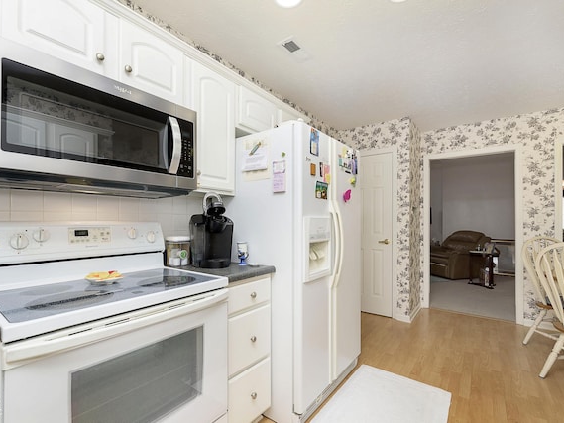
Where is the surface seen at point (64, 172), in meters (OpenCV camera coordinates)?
(-0.82, -0.14, 1.05)

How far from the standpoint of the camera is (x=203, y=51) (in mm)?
2089

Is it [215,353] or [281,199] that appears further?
[281,199]

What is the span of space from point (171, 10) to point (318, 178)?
1.33 m

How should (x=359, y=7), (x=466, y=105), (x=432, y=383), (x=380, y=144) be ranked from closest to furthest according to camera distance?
1. (x=359, y=7)
2. (x=432, y=383)
3. (x=466, y=105)
4. (x=380, y=144)

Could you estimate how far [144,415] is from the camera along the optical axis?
105cm

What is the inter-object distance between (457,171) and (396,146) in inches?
186

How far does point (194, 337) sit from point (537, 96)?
3719 millimetres

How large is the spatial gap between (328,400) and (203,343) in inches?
44.1

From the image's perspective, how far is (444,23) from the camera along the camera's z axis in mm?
1810

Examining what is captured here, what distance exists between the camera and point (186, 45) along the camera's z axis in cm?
158

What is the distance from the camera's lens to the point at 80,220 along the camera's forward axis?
1.41m

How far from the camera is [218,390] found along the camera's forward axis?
1321mm

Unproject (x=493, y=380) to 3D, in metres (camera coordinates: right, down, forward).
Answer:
(1.52, 1.23, 2.12)

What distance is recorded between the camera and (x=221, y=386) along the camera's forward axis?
1.34m

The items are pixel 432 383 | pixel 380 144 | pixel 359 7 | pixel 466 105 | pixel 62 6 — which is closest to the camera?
pixel 62 6

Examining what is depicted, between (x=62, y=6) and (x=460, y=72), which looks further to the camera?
(x=460, y=72)

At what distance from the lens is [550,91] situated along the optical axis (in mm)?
2782

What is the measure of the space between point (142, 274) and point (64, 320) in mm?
650

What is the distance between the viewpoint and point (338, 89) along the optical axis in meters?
2.72

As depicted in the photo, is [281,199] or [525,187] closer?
[281,199]

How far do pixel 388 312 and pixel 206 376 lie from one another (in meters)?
2.85

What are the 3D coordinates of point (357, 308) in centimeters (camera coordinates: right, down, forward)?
(59, 77, 230)
